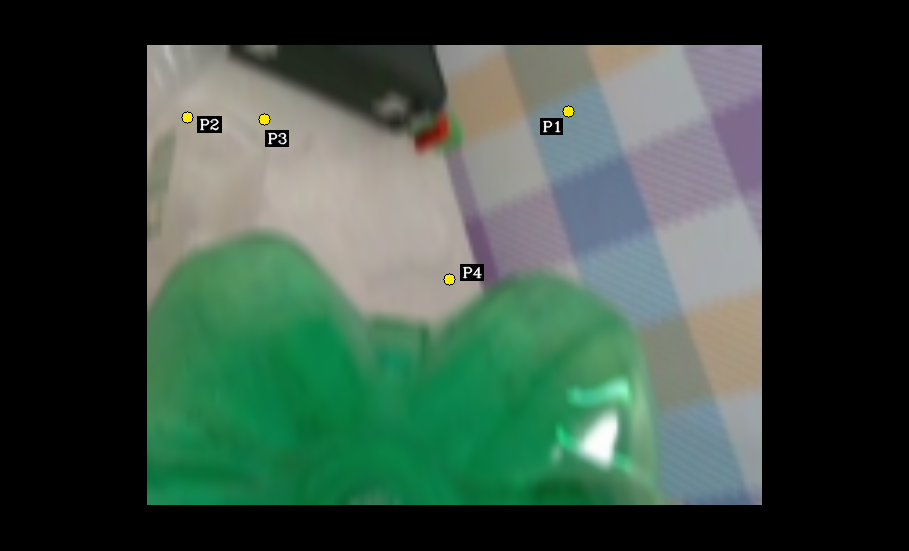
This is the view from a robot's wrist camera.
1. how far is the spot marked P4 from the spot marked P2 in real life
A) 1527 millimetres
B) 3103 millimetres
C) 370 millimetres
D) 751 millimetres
C)
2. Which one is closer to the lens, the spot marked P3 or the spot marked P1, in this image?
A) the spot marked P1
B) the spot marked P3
B)
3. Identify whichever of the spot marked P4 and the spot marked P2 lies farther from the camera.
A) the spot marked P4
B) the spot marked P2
A)
